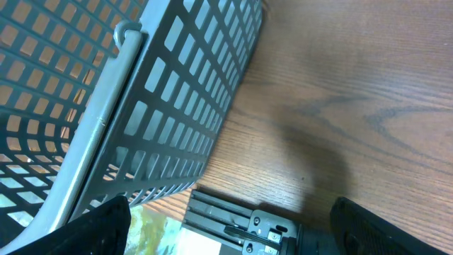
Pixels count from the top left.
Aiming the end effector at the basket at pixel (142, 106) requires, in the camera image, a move up.
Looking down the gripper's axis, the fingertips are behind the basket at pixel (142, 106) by 7.1 centimeters.
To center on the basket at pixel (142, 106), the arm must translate left.
